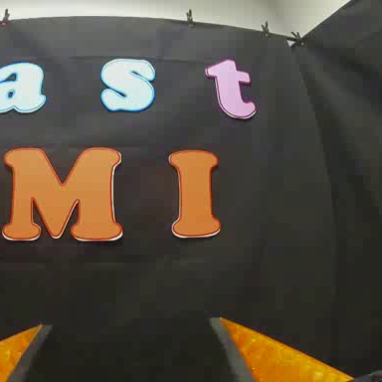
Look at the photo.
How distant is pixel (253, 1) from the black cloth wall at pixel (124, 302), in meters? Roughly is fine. 2.13 m
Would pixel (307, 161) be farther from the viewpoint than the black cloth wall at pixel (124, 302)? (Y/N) Y
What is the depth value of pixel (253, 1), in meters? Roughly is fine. 1.80 m
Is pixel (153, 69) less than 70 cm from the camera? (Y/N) N
